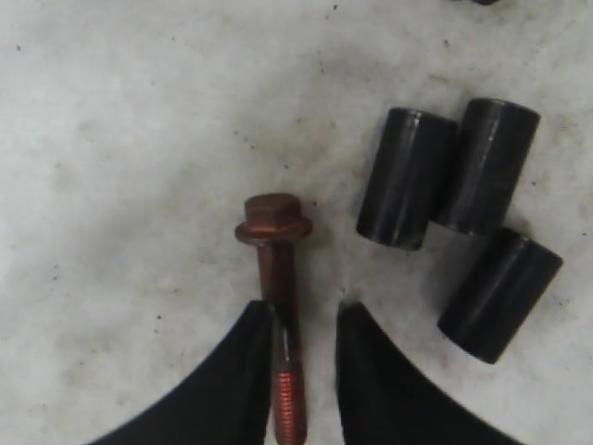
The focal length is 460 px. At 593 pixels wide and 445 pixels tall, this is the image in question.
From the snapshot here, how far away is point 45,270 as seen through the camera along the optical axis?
121mm

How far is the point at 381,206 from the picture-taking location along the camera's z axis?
111 millimetres

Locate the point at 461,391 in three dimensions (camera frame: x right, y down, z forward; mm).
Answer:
(49, 56, 137)

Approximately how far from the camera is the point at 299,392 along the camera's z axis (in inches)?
4.97

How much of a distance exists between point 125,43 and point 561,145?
11.7 centimetres

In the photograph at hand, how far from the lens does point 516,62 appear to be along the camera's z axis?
0.121 meters

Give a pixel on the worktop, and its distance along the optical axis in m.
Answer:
(140, 138), 0.117 m

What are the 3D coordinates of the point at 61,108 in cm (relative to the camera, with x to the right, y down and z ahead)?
(-5.8, -2.3, 11.4)

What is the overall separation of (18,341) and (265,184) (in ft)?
0.259

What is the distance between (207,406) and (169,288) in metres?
0.059

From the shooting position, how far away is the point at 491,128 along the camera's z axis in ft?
0.360

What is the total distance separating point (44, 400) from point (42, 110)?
79 mm

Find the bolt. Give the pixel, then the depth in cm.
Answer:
(277, 278), 11.5 cm

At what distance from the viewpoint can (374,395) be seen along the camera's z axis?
2.92 inches

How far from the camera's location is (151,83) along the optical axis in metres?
0.115

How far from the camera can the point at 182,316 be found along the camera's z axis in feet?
0.415
